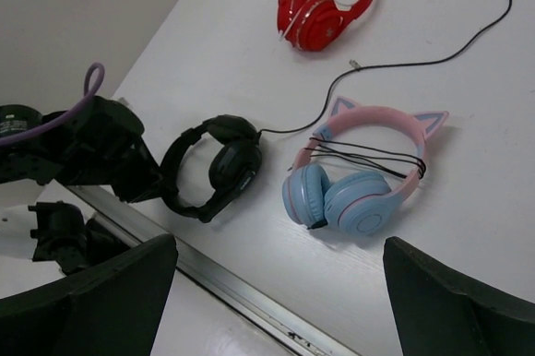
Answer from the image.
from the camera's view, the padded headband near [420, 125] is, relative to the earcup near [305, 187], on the right.
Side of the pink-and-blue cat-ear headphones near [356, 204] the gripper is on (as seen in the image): left
